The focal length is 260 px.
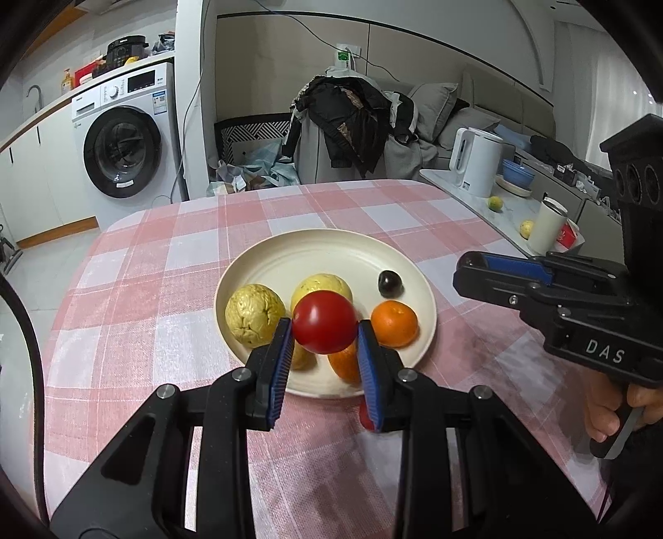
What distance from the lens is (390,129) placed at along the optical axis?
108.0 cm

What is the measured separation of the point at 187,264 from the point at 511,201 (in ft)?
3.462

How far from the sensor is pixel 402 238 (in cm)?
34.4

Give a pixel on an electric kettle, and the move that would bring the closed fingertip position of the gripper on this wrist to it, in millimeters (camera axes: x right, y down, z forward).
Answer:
[475,162], offset (502, -358, 569)

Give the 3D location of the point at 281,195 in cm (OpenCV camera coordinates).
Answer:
(-7.5, -11.1, 43.0)

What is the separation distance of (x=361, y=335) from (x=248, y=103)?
1.753m

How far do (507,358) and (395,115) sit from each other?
1215 mm

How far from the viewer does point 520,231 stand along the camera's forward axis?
0.557 m

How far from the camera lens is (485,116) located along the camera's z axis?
1186 mm

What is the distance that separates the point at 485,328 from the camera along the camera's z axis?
0.723ft

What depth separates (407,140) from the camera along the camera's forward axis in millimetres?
1079

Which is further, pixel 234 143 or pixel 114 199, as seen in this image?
pixel 234 143

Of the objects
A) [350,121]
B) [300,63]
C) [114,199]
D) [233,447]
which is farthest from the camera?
[300,63]

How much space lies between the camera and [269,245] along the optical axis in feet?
0.902

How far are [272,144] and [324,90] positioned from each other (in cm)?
77.6

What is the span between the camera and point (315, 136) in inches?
39.72

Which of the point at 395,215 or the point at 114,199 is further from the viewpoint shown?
the point at 114,199

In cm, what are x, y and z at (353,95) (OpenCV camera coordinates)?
(12.0, -68.8, 91.0)

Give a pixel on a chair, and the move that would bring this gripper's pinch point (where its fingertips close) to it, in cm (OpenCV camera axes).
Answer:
(315, 156), offset (-4.2, -49.2, 94.1)
